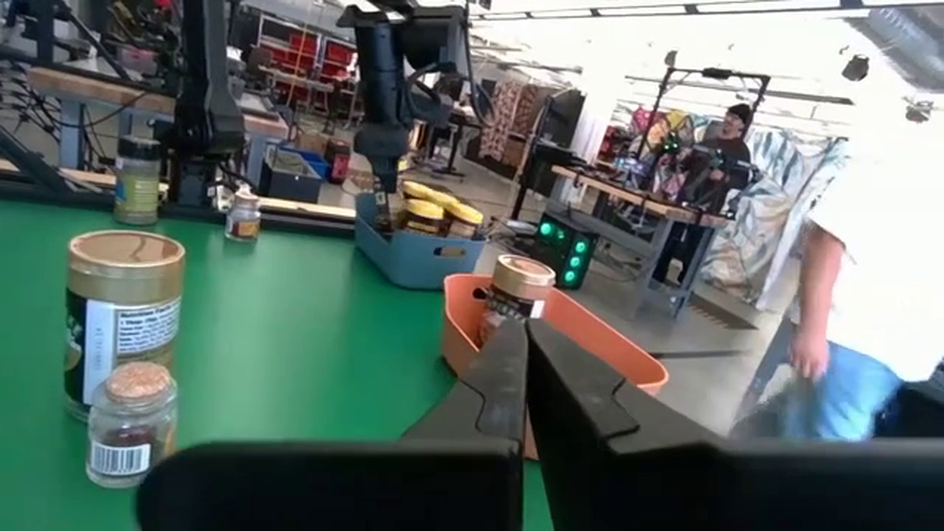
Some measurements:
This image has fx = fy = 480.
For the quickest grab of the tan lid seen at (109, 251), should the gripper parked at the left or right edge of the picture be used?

left

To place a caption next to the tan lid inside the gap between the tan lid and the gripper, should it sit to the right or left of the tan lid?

right

